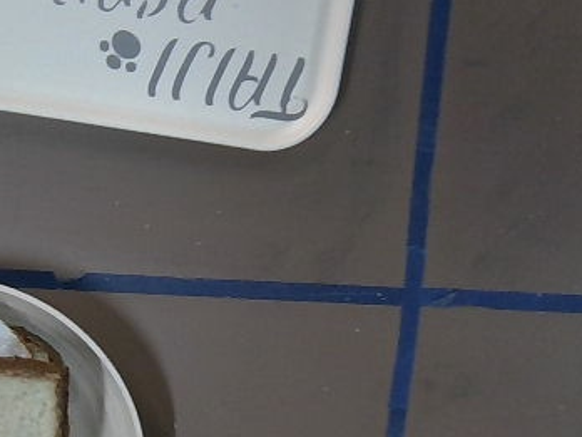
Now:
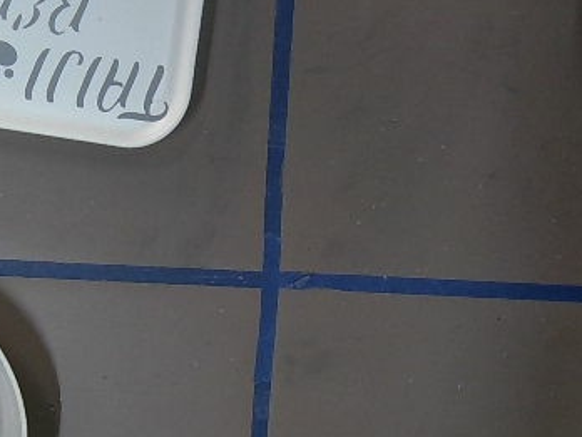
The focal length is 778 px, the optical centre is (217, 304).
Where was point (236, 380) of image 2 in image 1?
[370, 407]
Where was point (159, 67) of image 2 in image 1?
[299, 60]
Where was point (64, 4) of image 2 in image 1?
out of view
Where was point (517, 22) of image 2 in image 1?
out of view
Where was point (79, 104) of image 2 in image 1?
[208, 102]
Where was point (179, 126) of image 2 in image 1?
[322, 127]
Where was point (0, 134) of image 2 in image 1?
[118, 135]
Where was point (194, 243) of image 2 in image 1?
[330, 256]
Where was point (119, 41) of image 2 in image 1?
[256, 30]
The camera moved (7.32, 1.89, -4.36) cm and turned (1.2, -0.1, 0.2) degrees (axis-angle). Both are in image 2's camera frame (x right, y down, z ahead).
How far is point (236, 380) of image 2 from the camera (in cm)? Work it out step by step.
Match in image 1: (370, 407)
Lens distortion: small
Corrected for the turn = (370, 407) rotated by (-1.2, 0.1, -0.2) degrees = (372, 423)
Parallax in x = 372 - 236 = 136 px
Pixels from centre = 372 - 217 = 155 px
Depth = (focal length * move right - pixels from centre * move ahead) / parallax = (778 * 7.32 - 155 * (-4.36)) / 136 = (5694.96 - (-675.8)) / 136 = 6370.76 / 136 = 46.8 cm
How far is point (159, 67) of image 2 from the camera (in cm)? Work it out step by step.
Match in image 1: (299, 60)
Lens distortion: small
Corrected for the turn = (299, 60) rotated by (-1.2, 0.1, -0.2) degrees = (299, 77)
Parallax in x = 299 - 159 = 140 px
Pixels from centre = 299 - 217 = 82 px
Depth = (focal length * move right - pixels from centre * move ahead) / parallax = (778 * 7.32 - 82 * (-4.36)) / 140 = (5694.96 - (-357.52)) / 140 = 6052.48 / 140 = 43.2 cm
